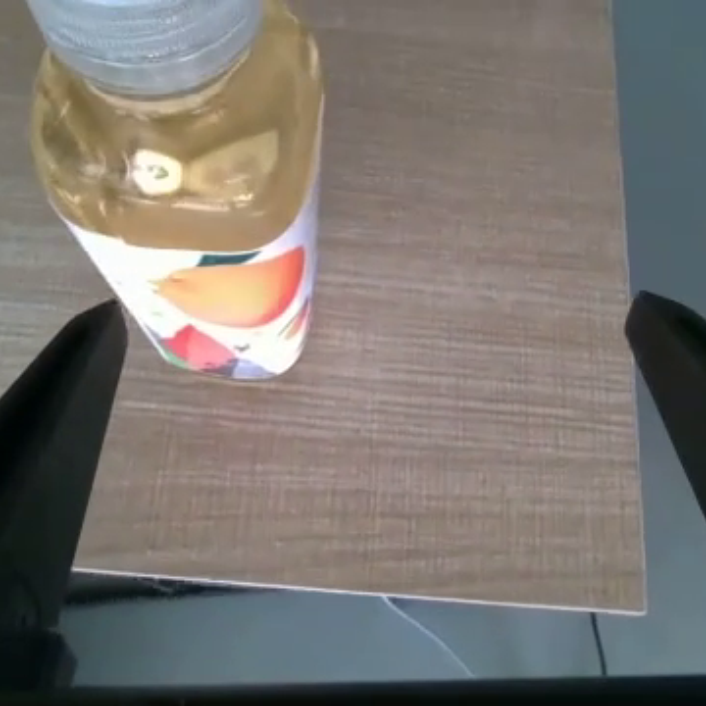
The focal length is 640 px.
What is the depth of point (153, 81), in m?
0.103
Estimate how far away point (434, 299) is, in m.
0.257
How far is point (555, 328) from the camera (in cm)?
25.6
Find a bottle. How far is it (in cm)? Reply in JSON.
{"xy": [179, 99], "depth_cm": 10.8}
